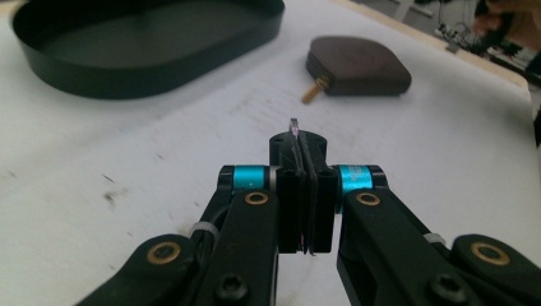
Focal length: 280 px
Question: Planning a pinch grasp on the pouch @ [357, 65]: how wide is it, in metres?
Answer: Around 0.111 m, I'd say.

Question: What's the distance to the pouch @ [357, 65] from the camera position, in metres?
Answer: Close to 0.286 m.

